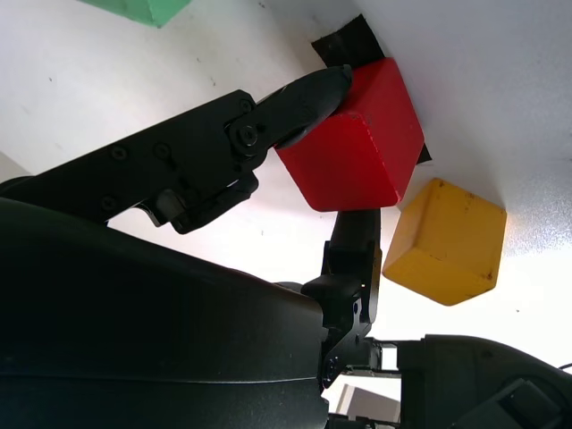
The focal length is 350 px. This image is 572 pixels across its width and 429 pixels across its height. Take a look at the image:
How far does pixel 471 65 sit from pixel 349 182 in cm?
7.0

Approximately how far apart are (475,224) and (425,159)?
0.044 metres

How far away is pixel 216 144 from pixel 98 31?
0.639 ft

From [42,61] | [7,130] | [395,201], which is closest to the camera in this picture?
[395,201]

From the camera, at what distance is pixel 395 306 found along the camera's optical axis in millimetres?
361

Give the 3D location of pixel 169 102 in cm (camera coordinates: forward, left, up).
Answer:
(24.9, 8.9, 8.1)

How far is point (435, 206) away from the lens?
19.0 cm

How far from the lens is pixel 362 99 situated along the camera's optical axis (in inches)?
5.08

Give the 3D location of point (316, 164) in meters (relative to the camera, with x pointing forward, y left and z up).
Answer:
(0.144, -0.009, 0.021)

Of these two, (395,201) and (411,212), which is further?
(411,212)

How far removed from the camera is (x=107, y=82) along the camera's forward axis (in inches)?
10.31

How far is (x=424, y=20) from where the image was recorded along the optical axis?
137 mm

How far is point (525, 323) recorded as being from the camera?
28.5 centimetres

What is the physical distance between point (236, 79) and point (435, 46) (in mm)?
111

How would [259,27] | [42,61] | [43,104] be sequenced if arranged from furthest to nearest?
[43,104] > [42,61] > [259,27]

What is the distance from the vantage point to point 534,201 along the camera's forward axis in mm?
185

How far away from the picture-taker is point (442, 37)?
0.139m

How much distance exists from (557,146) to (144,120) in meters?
0.274

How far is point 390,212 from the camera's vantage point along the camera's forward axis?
0.799 feet

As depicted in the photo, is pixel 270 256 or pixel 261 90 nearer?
pixel 261 90

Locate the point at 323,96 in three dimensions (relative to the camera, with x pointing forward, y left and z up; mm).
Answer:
(111, -9, 38)

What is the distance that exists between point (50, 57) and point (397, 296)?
14.13 inches

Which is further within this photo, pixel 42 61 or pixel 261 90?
pixel 42 61
